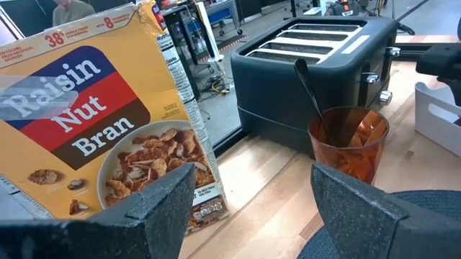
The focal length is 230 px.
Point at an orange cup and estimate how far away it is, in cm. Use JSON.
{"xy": [348, 140], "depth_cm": 33.5}
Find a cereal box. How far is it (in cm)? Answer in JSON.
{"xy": [94, 123], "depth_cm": 25.7}
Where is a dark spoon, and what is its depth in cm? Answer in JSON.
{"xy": [307, 85], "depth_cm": 31.0}
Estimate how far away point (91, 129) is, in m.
0.258
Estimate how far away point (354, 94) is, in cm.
32.1
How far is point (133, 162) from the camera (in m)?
0.294
